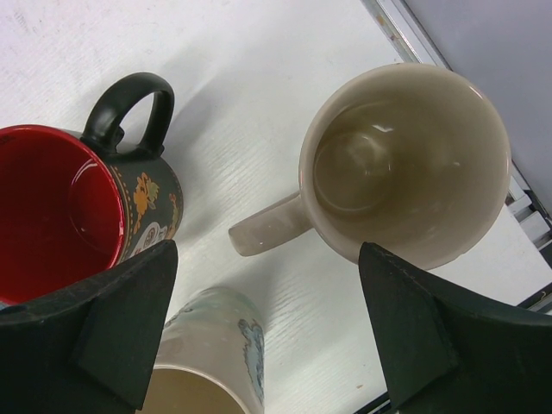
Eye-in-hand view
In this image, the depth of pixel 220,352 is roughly 7.3 in.
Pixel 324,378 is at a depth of 11.9 in.
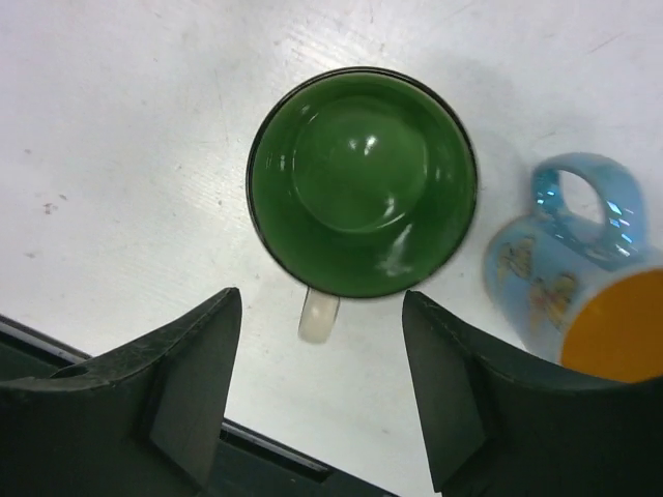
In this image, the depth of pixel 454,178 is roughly 7.4 in.
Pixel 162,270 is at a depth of 12.3 in.
